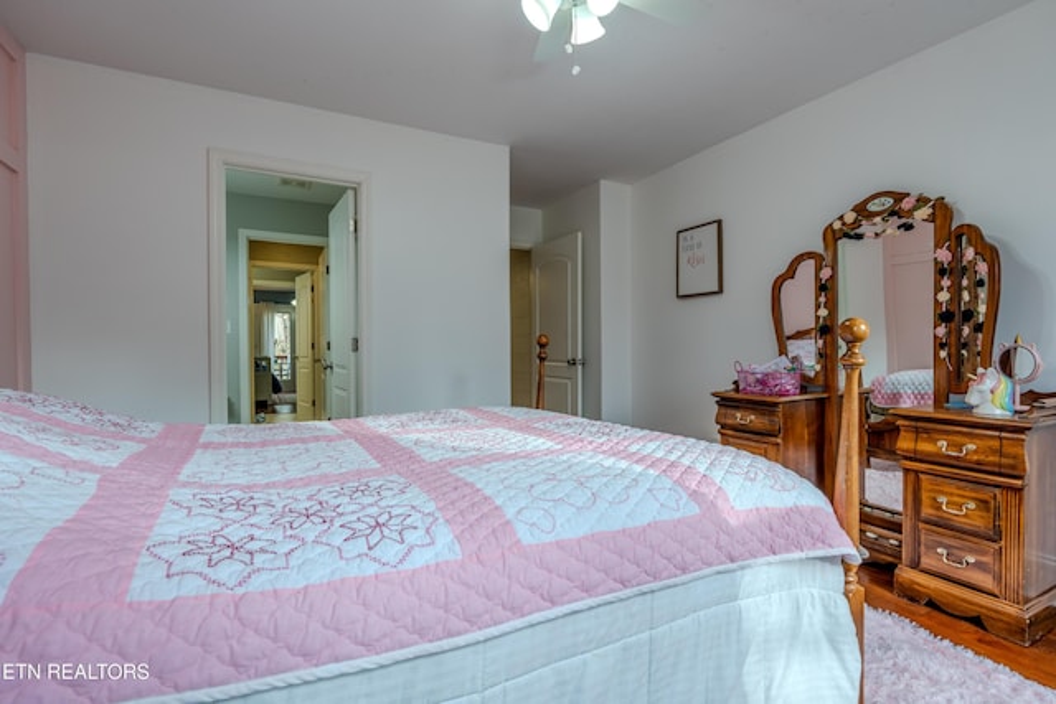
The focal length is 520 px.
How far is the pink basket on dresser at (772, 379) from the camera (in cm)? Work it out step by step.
Edge pixels: (735, 380), (801, 378)
Physical size ≈ 34.7 cm
Size in pixels = sqrt((801 - 735)^2 + (380 - 378)^2) = 66 px
Depth = focal length * physical size / size in pixels = 520 * 34.7 / 66 = 273.4 cm
